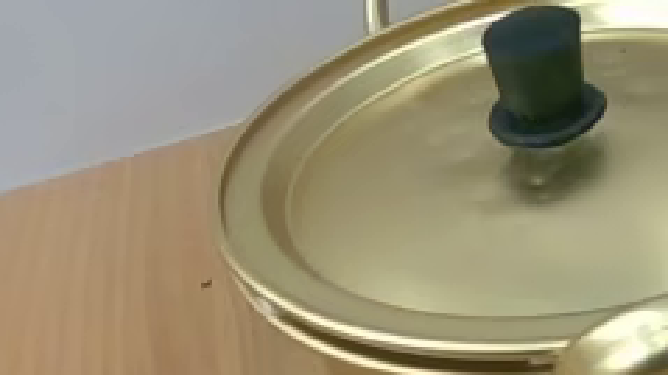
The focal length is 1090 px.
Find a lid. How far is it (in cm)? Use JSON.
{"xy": [487, 180], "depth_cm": 25.3}
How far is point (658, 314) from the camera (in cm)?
17.3
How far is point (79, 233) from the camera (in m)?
0.441
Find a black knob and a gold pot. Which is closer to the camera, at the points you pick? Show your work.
Black knob: at (549, 107), depth ~ 25.1 cm
Gold pot: at (579, 275), depth ~ 22.0 cm
Comparison: 22.0 < 25.1
Closer: gold pot
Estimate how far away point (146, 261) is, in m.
0.410
